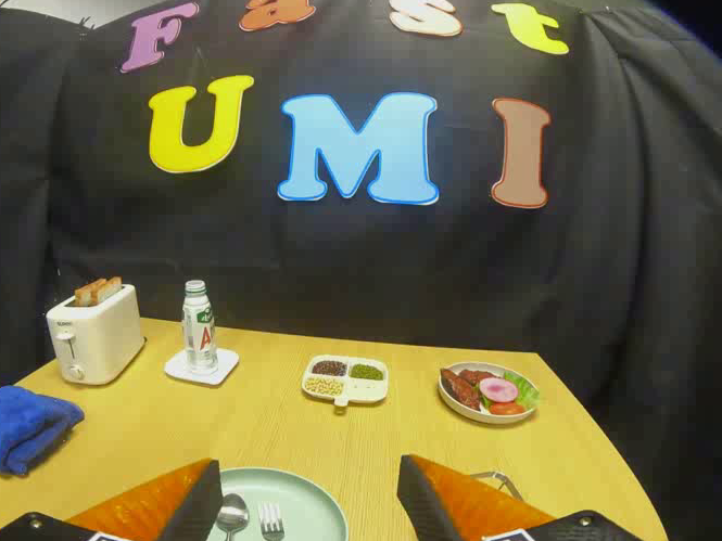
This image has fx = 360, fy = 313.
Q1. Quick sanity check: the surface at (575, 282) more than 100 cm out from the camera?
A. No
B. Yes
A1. A. No

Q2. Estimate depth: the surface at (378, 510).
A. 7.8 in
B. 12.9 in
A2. B. 12.9 in

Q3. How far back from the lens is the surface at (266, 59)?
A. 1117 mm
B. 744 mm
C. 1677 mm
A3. B. 744 mm

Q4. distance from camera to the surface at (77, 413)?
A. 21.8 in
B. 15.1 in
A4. B. 15.1 in

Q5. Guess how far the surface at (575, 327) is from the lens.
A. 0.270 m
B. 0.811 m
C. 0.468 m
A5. B. 0.811 m

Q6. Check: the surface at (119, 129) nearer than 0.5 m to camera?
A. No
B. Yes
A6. A. No

